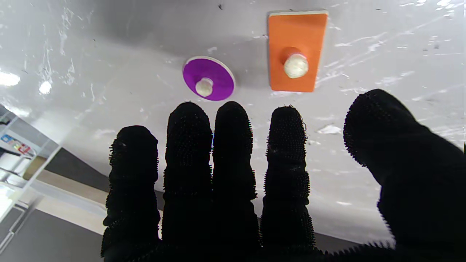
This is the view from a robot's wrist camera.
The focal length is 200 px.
**Question:** How wide is the white knob at pixel (296, 66), so I know how far to open the claw? (Unit: mm) Leave out the unit.
**Answer:** 13

**Question:** Please tell me the depth of the purple circle as seen from the camera. (Unit: mm) Leave out the unit.
**Answer:** 150

**Question:** Guess how far the white knob at pixel (296, 66) is from the lens. (Unit: mm) Leave out the unit.
**Answer:** 117

